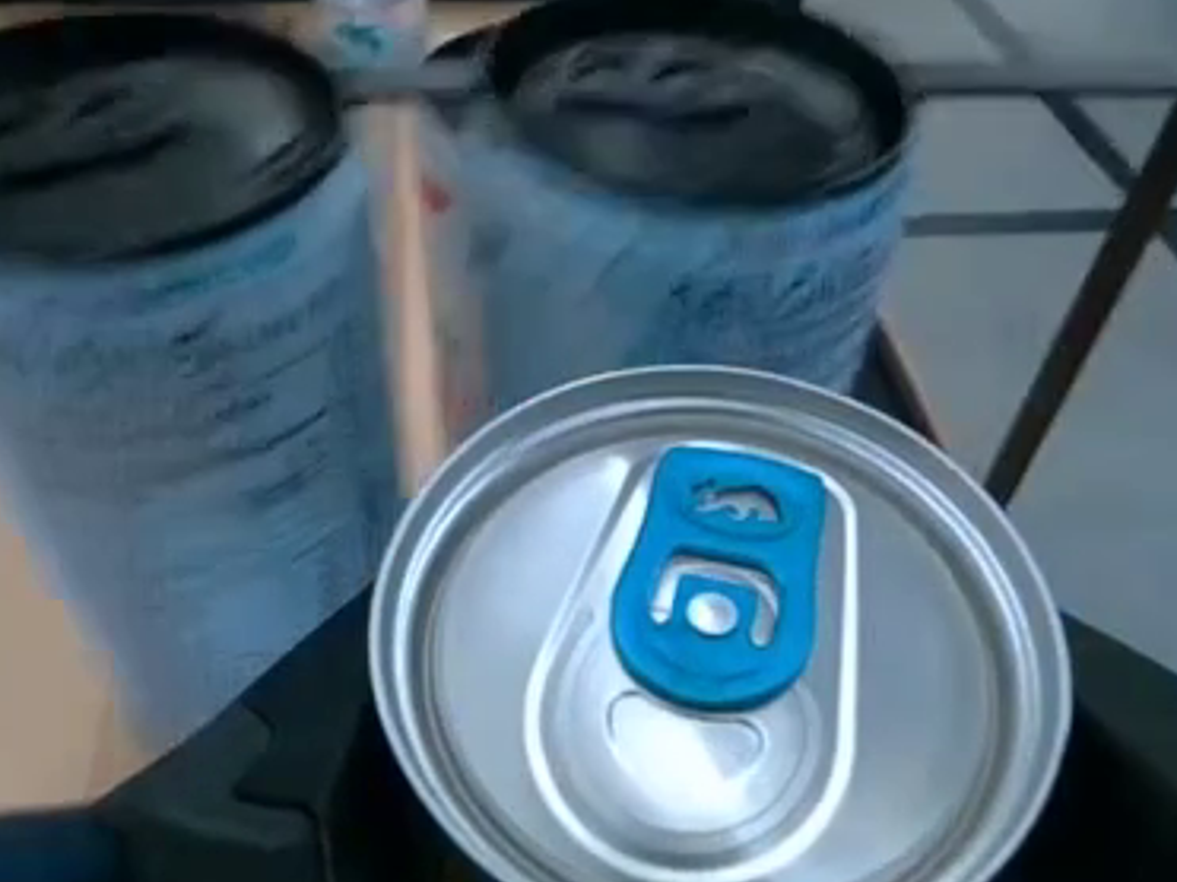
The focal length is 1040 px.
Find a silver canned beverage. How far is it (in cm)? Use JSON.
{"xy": [715, 651], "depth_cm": 8.3}
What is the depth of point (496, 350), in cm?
13.5
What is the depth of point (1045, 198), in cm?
202.4
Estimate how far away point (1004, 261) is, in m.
1.876
